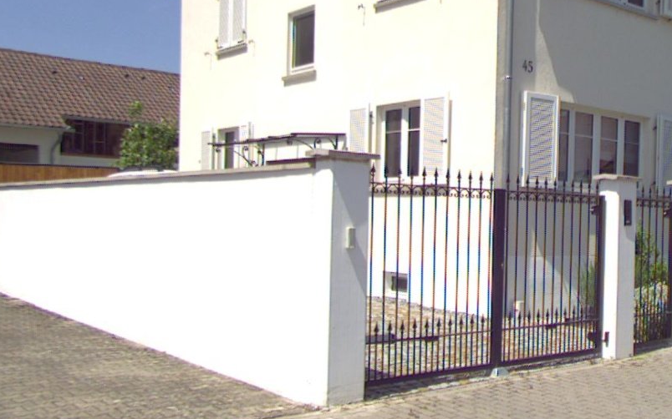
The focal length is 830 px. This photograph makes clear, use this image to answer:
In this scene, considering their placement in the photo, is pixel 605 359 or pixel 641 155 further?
pixel 641 155

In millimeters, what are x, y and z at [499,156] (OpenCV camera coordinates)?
(2247, -702, 11124)

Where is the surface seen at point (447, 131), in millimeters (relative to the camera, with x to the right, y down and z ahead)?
(1626, -1083, 11800)

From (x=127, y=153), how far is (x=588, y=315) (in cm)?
1823

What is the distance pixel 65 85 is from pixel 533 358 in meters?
25.4

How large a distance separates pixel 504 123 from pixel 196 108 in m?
9.60

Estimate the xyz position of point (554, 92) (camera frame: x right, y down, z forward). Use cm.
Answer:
(317, -164, 1169)

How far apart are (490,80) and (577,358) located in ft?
14.7

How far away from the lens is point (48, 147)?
27392 mm

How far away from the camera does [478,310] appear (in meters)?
11.1

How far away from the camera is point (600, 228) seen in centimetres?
820

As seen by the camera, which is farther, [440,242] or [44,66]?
[44,66]

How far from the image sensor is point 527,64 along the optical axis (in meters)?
11.4

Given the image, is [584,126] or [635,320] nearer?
[635,320]

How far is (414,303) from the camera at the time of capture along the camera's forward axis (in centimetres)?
1219

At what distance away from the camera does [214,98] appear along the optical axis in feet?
60.1

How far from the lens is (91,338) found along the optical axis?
9314 mm

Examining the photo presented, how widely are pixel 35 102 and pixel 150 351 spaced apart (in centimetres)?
2117

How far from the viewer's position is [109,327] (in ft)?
32.5

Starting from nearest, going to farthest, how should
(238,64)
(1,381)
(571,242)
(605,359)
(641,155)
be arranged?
(1,381)
(605,359)
(571,242)
(641,155)
(238,64)

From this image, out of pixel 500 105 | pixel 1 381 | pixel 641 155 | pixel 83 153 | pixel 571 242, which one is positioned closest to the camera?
pixel 1 381

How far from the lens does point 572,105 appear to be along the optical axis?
12.1m

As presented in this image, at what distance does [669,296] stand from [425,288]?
4022mm
